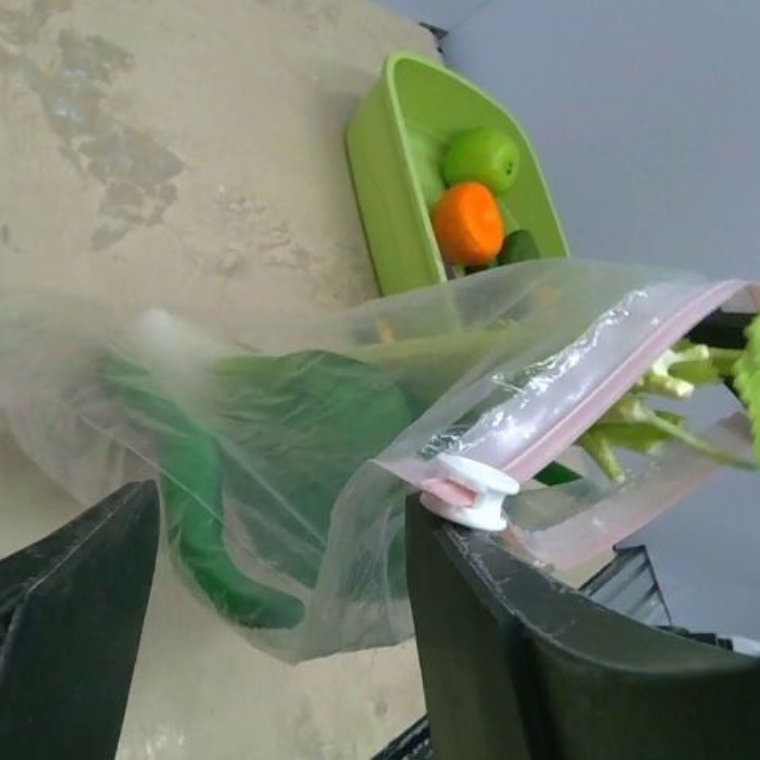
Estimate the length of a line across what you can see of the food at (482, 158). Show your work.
Physical span: about 8.0 cm
Edges: (445, 153), (518, 164)
Span in pixels = sqrt((518 - 445)^2 + (164 - 153)^2) = 74 px
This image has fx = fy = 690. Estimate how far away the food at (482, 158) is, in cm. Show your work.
Depth = focal length * physical span / span in pixels = 690 * 8.0 / 74 = 74.6 cm
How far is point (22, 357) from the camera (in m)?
0.356
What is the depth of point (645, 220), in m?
0.803
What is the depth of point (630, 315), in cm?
16.5
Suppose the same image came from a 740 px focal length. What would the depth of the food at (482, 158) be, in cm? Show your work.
Depth = focal length * physical span / span in pixels = 740 * 8.0 / 74 = 80.0 cm
